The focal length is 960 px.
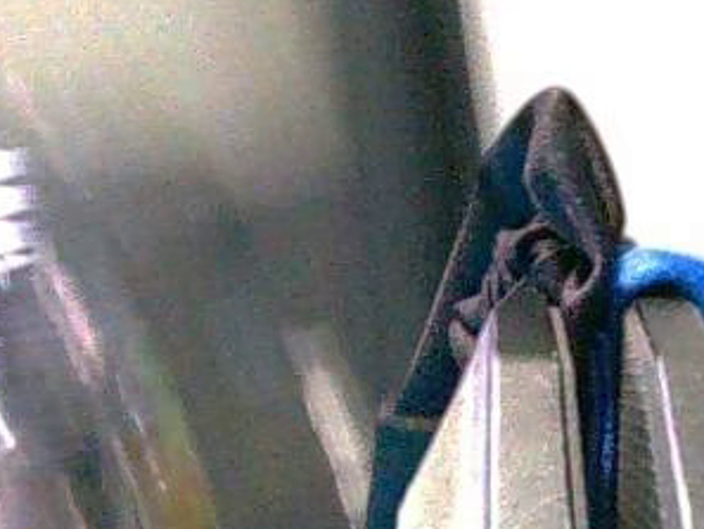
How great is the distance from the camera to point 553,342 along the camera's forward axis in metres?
0.089

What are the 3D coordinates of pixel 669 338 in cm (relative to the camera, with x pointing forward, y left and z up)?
(8.6, -2.9, -0.7)

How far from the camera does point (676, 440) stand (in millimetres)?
75

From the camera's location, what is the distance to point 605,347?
3.70 inches

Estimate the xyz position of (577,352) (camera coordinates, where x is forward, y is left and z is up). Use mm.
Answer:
(93, -22, -9)

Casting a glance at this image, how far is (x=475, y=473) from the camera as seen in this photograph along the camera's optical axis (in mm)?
76

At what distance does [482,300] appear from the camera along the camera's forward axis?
11.1 centimetres

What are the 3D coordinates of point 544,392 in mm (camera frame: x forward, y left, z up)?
(82, -17, -11)

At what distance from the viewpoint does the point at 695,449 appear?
7.5 centimetres

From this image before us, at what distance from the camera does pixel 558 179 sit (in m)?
0.105

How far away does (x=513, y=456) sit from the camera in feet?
0.247

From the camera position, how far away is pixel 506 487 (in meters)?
0.073
